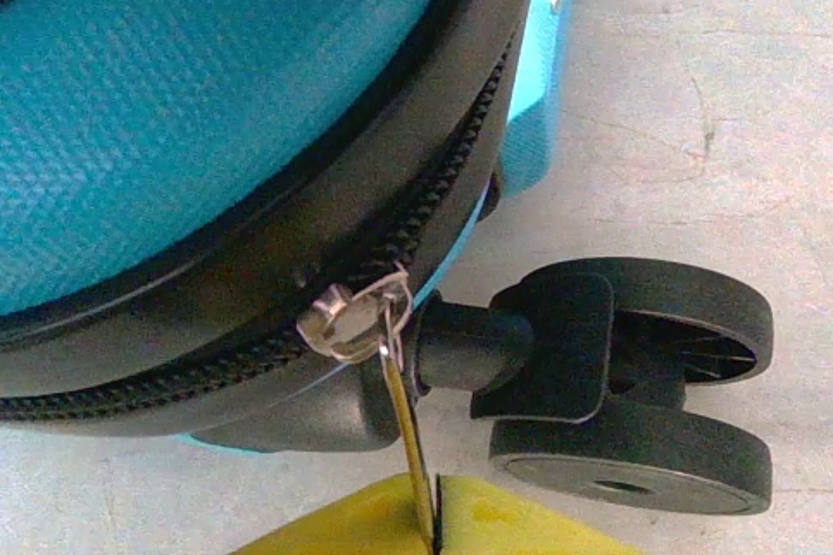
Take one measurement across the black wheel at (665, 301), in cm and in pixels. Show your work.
Real size ~ 4.0 cm
Opposite edges: (599, 258), (766, 366)
Size in the image = sqrt((766 - 599)**2 + (366 - 258)**2) = 199 px
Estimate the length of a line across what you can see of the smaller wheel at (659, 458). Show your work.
Real size ~ 5.1 cm
Opposite edges: (494, 429), (770, 478)
Size in the image = sqrt((770 - 494)**2 + (478 - 429)**2) = 280 px
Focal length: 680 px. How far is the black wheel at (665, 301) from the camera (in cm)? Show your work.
Distance = focal length * real size / size in the image = 680 * 4.0 / 199 = 13.7 cm
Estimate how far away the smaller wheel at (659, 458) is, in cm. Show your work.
Distance = focal length * real size / size in the image = 680 * 5.1 / 280 = 12.4 cm
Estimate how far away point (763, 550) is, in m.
0.159
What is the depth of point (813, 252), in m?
0.185
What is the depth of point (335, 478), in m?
0.184
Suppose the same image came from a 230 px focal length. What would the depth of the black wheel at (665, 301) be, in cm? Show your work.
Distance = focal length * real size / size in the image = 230 * 4.0 / 199 = 4.6 cm
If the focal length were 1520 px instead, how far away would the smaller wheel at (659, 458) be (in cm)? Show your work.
Distance = focal length * real size / size in the image = 1520 * 5.1 / 280 = 27.7 cm
